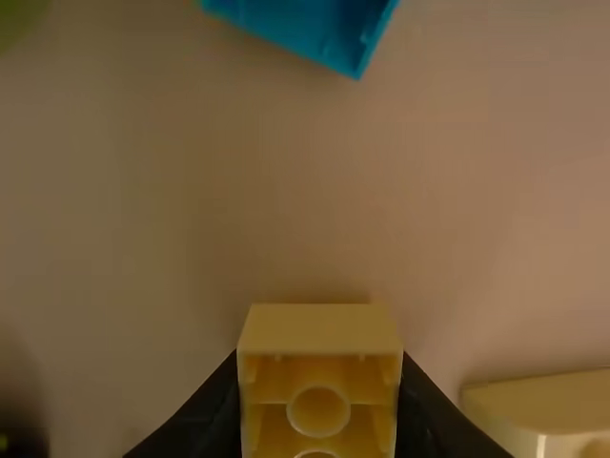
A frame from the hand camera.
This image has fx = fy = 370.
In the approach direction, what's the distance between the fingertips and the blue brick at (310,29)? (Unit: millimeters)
6 millimeters
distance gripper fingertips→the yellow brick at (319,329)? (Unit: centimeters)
2.1 centimeters
